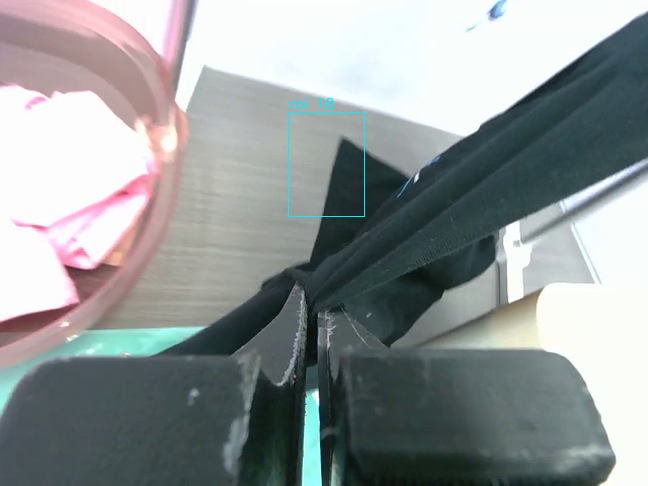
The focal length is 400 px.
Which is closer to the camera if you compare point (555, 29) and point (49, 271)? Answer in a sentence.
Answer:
The nearer one is point (49, 271).
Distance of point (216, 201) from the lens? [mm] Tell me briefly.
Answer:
Maybe 514 millimetres.
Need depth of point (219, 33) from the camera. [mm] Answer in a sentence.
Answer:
Its depth is about 586 millimetres.
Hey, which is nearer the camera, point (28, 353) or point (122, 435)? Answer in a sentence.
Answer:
Point (122, 435) is the nearer one.
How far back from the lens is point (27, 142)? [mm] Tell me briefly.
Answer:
Maybe 355 millimetres.
